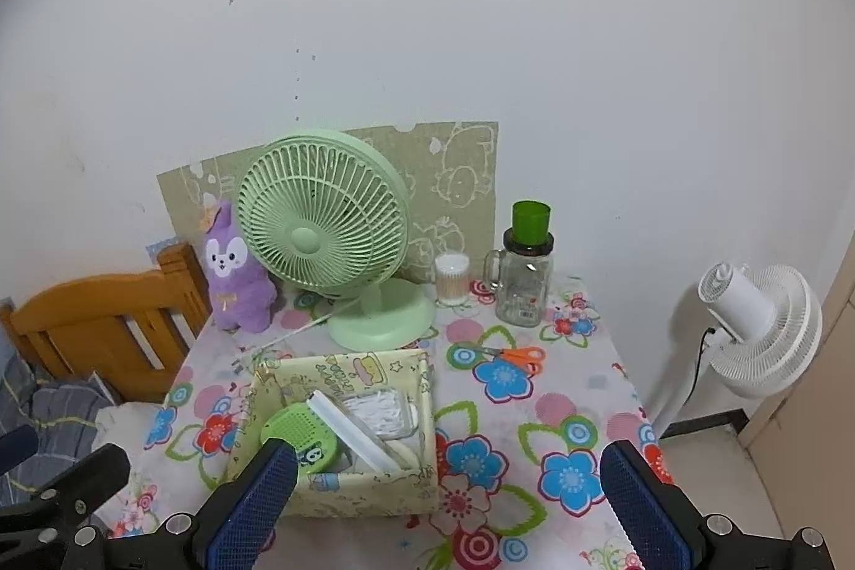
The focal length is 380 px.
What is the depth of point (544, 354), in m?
0.54
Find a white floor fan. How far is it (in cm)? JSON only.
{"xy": [760, 327], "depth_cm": 54.6}
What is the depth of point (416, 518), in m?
0.36
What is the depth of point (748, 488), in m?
0.99
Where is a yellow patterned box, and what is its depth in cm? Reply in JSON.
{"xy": [358, 494], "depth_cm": 32.0}
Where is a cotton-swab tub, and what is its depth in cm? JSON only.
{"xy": [452, 278], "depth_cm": 59.3}
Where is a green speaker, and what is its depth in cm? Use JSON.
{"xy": [300, 429], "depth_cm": 36.9}
